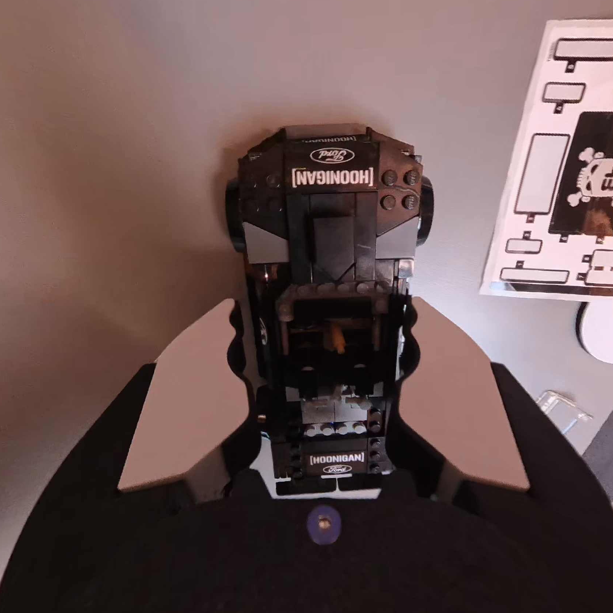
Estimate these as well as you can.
> From where this photo was taken, how far away is the car at (330, 232)?
(A) 10.7cm
(B) 21.8cm
(C) 31.0cm
(D) 15.3cm
(A)
> Depth order question: does the spot at (71, 428) come after the spot at (235, 230) going away from the camera?
(A) No
(B) Yes
(B)
> the spot at (495, 335) vs the spot at (540, 8), which is further away
(A) the spot at (540, 8)
(B) the spot at (495, 335)
(B)
> What's the range from the camera to the spot at (13, 90)?
(A) 2.6cm
(B) 7.3cm
(C) 4.3cm
(D) 12.2cm
(D)
> What depth does the camera see the spot at (435, 353) at?
(A) 19.3cm
(B) 8.9cm
(C) 42.0cm
(B)
> Range to the spot at (233, 220)?
(A) 11.6cm
(B) 18.3cm
(A)
> What distance separates the car at (330, 232) from the spot at (435, 353)?
(A) 2.9cm
(B) 10.2cm
(C) 5.5cm
(D) 1.6cm
(C)
> Now find how far the spot at (13, 90) is from the spot at (233, 220).
(A) 16.0cm
(B) 9.5cm
(C) 26.9cm
(B)
